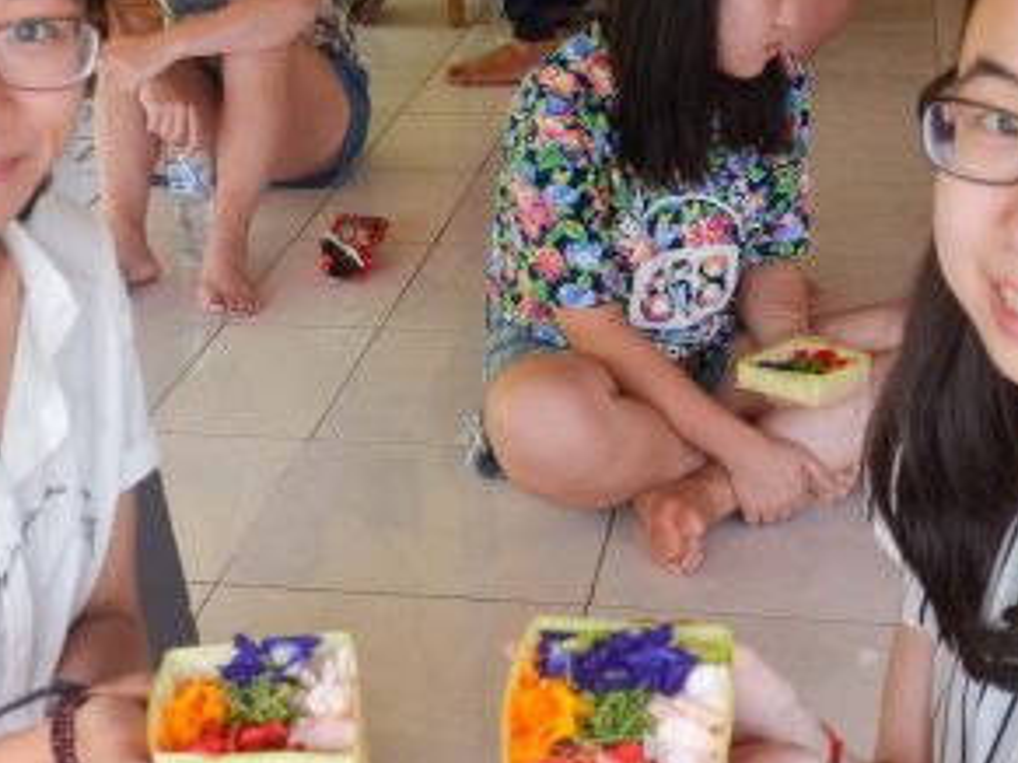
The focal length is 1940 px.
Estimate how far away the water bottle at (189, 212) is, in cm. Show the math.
Edge pixels: (190, 149), (190, 262)
Physical span ≈ 21.0 cm
Span in pixels = 262 - 149 = 113 px
Distance = focal length * physical span / span in pixels = 1940 * 21.0 / 113 = 360.5 cm
